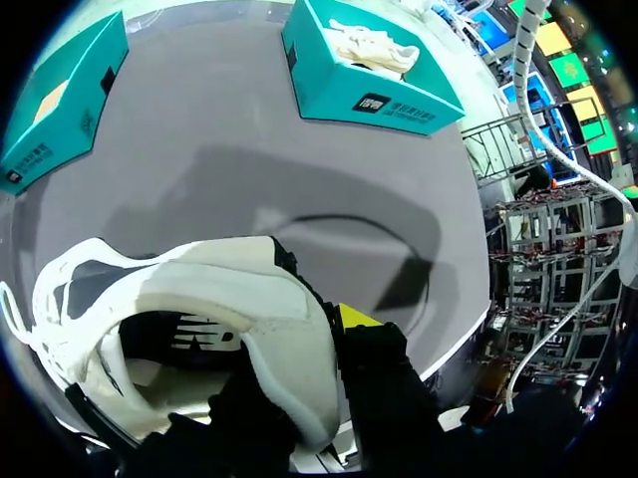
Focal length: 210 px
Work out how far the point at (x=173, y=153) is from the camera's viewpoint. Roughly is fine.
Depth: 0.24 m.
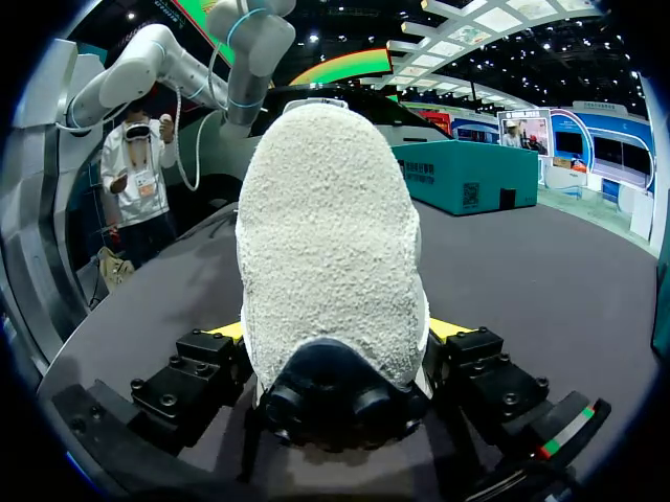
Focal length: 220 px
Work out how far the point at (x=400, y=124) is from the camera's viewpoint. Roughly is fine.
Depth: 2.40 m.
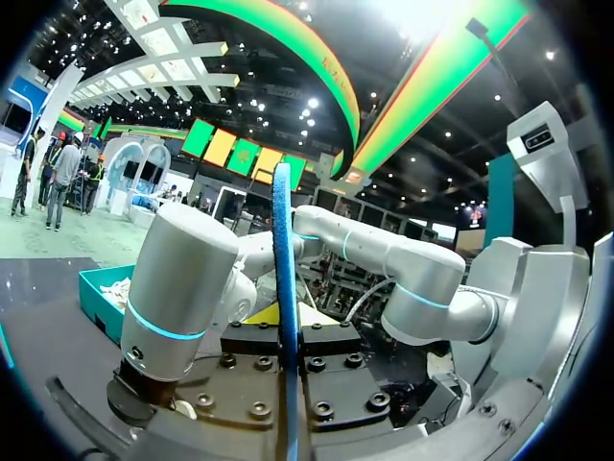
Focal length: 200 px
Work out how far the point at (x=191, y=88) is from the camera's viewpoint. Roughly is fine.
Depth: 4.86 m.
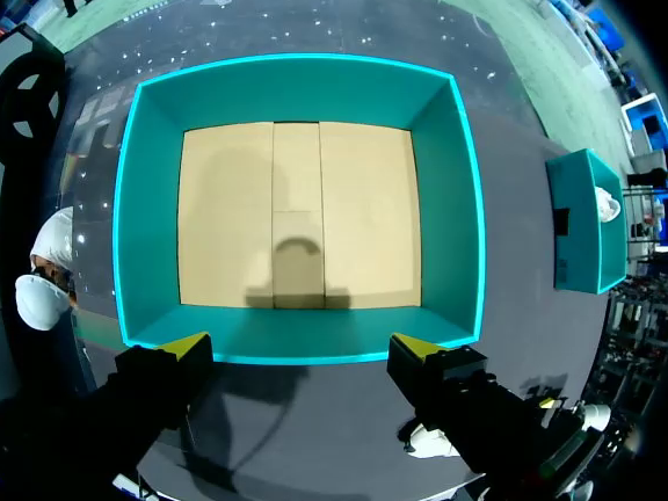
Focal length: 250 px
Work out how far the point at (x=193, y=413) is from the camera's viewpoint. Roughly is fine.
Depth: 0.31 m.
